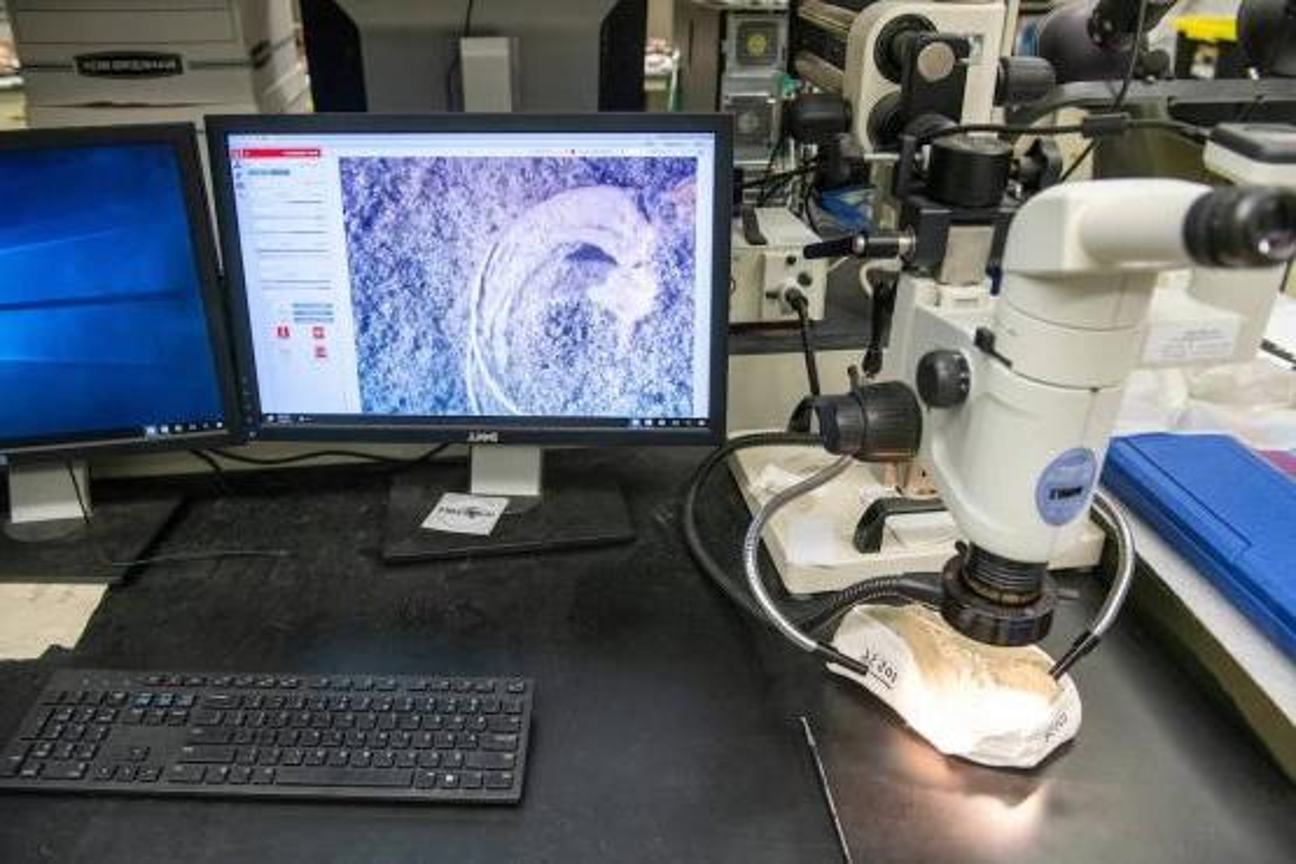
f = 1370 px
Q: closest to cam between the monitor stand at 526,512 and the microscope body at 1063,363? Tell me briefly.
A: The microscope body is nearer the lens.
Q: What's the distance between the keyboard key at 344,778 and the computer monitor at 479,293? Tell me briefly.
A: Roughly 0.47 m in a straight line.
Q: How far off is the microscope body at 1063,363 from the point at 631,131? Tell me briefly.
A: It comes to 0.48 m.
